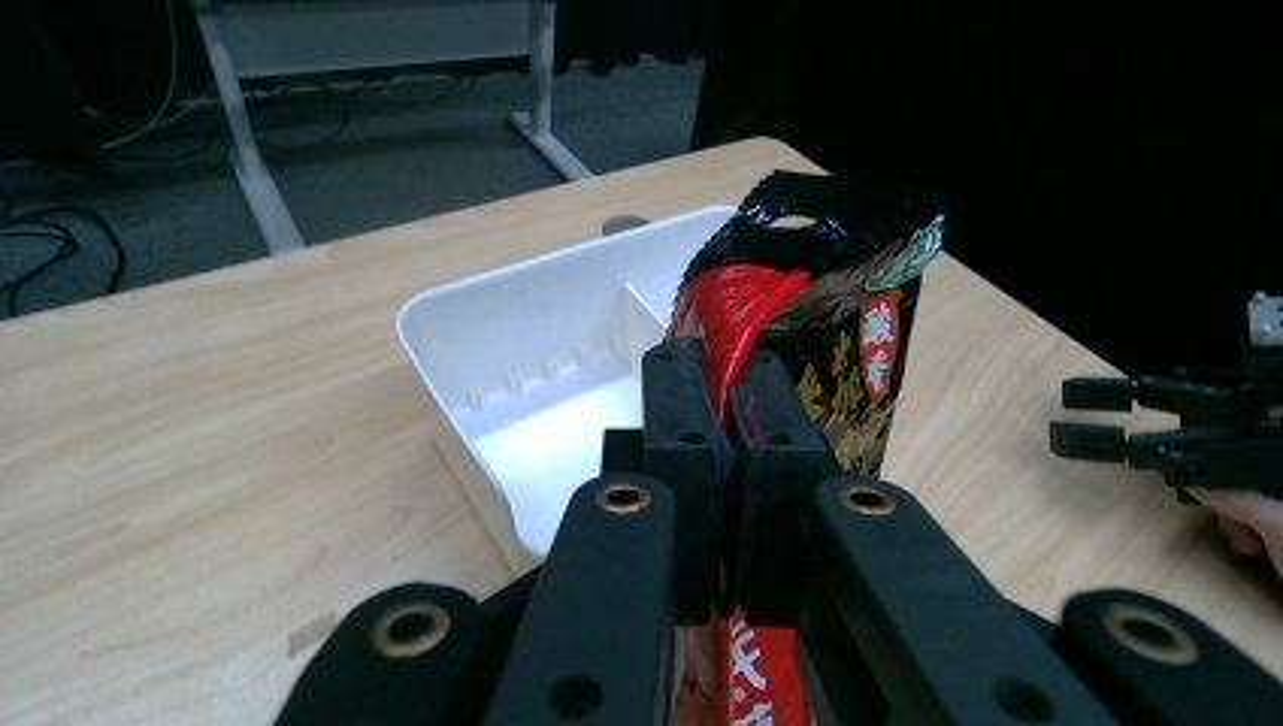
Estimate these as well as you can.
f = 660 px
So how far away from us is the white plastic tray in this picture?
~39.2 centimetres
